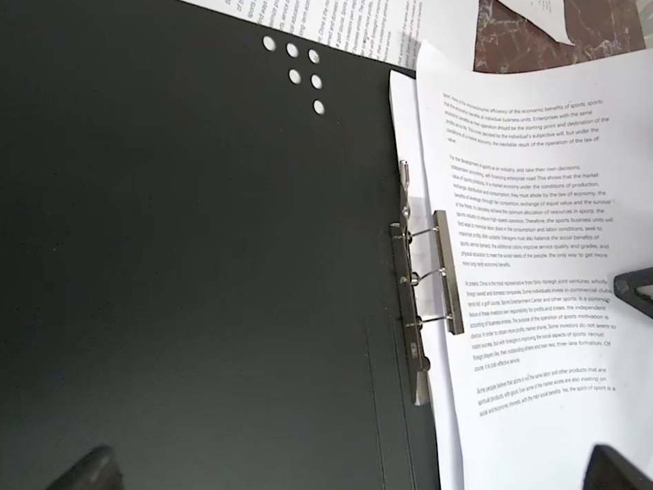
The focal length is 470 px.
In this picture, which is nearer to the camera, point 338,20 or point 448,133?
point 338,20

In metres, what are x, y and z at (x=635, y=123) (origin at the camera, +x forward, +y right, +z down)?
(0.335, 0.235, -0.087)

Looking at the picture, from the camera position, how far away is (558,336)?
1.167ft

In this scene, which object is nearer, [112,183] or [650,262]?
[112,183]

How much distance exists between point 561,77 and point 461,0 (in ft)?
0.330

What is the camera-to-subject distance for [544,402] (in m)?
0.341

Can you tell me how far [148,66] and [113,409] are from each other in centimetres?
13.5

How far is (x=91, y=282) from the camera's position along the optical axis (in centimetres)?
18.7

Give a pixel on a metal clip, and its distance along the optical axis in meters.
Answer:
[447,276], 0.268 meters

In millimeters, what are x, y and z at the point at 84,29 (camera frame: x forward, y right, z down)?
(197, -101, -86)

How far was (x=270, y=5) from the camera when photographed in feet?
0.837

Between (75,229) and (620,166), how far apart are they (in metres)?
0.359

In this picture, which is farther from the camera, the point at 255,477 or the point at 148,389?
the point at 255,477

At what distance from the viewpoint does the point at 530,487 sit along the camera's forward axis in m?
0.318

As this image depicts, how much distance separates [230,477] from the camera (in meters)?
0.207

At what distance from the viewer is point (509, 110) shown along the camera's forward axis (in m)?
0.362

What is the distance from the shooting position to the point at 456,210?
317mm

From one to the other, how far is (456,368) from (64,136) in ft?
0.789
